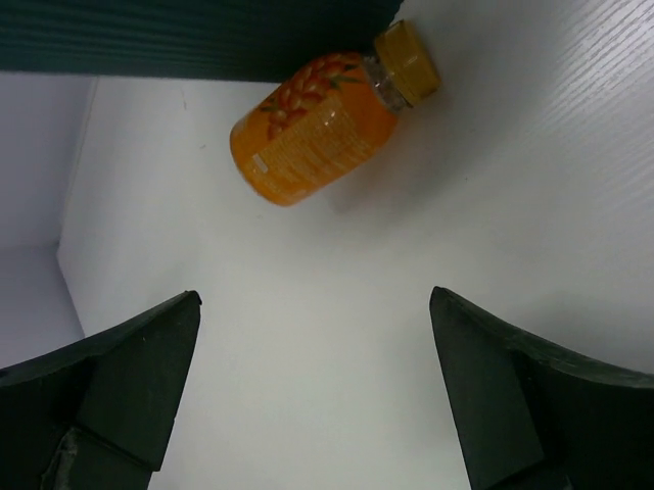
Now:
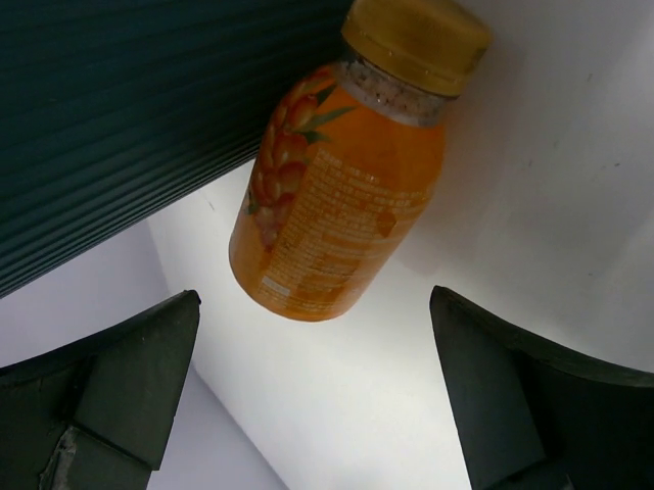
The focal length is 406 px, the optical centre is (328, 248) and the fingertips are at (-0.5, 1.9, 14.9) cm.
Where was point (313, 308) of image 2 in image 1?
[274, 189]
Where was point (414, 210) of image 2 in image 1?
[363, 156]
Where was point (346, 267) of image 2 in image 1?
[310, 170]
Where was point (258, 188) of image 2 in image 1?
[282, 98]
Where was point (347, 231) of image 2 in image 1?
[324, 147]
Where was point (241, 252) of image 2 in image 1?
[246, 133]
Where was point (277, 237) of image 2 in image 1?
[280, 132]
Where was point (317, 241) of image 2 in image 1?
[304, 144]
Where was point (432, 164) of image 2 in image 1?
[384, 135]
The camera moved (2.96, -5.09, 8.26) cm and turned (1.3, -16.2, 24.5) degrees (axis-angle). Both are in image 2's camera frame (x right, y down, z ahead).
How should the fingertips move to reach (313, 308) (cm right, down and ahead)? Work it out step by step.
Same point in image 1: (274, 189)
Lens distortion: small
Without the rotation = (274, 189) rotated by (-1.3, 16.2, -24.5) degrees = (368, 202)
Shift in y = 202 - 308 = -106 px
Pixels from centre = 202 - 248 = -46 px
Depth = (focal length * move down - pixels from centre * move ahead) / shift = (406 * (-5.09) - (-46) * 8.26) / (-106) = (-2066.54 - (-379.96)) / (-106) = -1686.58 / (-106) = 15.9 cm
Right of the camera = (x - centre x) * depth / focal length = (313 - 328) * 15.9 / 406 = -0.6 cm
Down from the camera = (y - centre y) * depth / focal length = (308 - 248) * 15.9 / 406 = 2.3 cm
Offset = (right, down, depth) - fingertips = (-0.6, 2.3, 15.9) - (-0.5, 1.9, 14.9) = (-0.1, 0.4, 1.0) cm
Would closing now pinch that exact spot? maybe
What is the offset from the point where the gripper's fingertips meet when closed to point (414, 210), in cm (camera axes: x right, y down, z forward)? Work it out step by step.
Same point in image 1: (363, 156)
Lens distortion: small
Without the rotation = (363, 156) rotated by (-1.3, 16.2, -24.5) degrees = (438, 129)
Shift in y = 129 - 210 = -81 px
Pixels from centre = 129 - 248 = -119 px
Depth = (focal length * move down - pixels from centre * move ahead) / shift = (406 * (-5.09) - (-119) * 8.26) / (-81) = (-2066.54 - (-982.94)) / (-81) = -1083.6 / (-81) = 13.4 cm
Right of the camera = (x - centre x) * depth / focal length = (414 - 328) * 13.4 / 406 = 2.8 cm
Down from the camera = (y - centre y) * depth / focal length = (210 - 248) * 13.4 / 406 = -1.3 cm
Offset = (right, down, depth) - fingertips = (2.8, -1.3, 13.4) - (-0.5, 1.9, 14.9) = (3.3, -3.2, -1.5) cm
Would closing now pinch that exact spot? no
